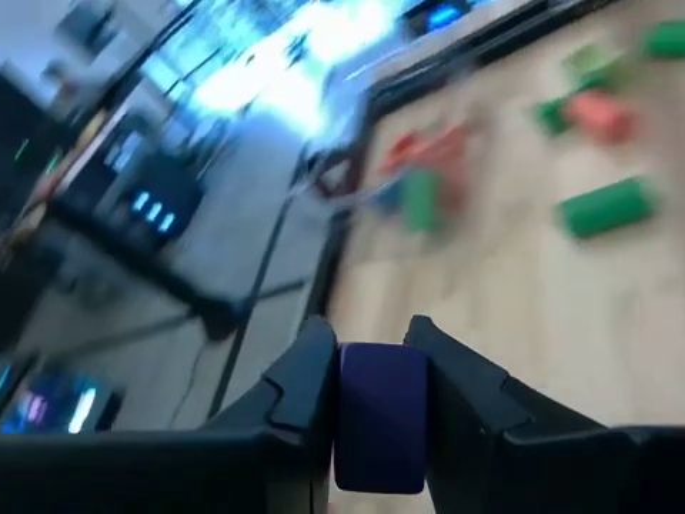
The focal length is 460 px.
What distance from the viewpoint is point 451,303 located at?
0.417m

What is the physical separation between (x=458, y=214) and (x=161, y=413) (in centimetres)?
211.9

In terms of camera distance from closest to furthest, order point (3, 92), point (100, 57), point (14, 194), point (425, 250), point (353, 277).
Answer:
point (425, 250)
point (353, 277)
point (14, 194)
point (3, 92)
point (100, 57)

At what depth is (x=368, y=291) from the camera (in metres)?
0.495

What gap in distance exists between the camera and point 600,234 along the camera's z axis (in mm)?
369

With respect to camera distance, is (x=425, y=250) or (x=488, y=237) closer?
(x=488, y=237)

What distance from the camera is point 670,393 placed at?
0.276 metres

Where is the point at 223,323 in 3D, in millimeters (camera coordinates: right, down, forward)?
(-603, 335, 2305)

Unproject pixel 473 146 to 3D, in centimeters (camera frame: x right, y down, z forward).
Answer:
(14.9, -12.7, 53.8)

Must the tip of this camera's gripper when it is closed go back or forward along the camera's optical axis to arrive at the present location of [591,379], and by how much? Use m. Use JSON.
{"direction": "forward", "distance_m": 0.197}

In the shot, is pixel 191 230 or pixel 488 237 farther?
pixel 191 230

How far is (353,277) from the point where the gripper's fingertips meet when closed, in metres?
0.416

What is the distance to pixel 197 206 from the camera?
3.693m

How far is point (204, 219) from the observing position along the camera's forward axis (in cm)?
333.9

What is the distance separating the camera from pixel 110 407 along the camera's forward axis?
2.495 meters

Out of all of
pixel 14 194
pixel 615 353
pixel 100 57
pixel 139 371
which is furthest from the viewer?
pixel 100 57

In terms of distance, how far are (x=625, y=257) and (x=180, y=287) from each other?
2.227 m

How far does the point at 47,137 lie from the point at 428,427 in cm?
383.4

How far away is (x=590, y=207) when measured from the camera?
35.7cm

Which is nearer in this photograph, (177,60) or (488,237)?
(488,237)

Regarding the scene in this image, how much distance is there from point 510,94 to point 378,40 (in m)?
2.888

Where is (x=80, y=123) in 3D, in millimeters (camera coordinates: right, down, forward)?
(-1958, -996, 3359)

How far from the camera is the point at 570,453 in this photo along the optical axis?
4.4 cm

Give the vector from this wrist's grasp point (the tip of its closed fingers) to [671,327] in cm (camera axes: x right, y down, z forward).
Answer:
(20.2, 2.5, 18.8)

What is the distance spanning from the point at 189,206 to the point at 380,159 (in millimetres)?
3282

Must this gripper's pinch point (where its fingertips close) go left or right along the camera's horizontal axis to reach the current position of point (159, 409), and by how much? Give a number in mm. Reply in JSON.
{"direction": "left", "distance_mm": 902}

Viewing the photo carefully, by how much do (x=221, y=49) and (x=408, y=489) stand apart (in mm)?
4807
